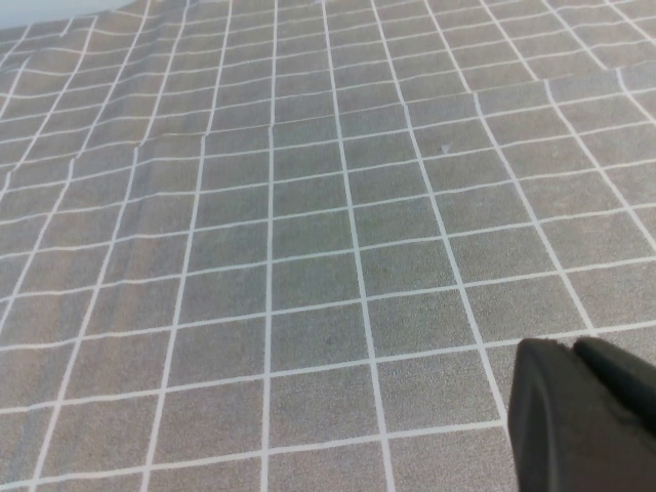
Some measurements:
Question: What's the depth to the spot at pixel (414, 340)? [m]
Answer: In this image, the depth of the spot at pixel (414, 340) is roughly 0.298 meters.

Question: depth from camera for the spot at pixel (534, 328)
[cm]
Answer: The spot at pixel (534, 328) is at a depth of 29.2 centimeters.

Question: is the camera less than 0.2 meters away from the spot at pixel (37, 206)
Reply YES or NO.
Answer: NO.

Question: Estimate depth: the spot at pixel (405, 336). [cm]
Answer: The spot at pixel (405, 336) is at a depth of 30.1 centimeters.

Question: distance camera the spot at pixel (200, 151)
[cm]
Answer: The z-distance from the camera to the spot at pixel (200, 151) is 46.6 centimeters.

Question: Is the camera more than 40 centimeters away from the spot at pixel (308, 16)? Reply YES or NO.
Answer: YES.

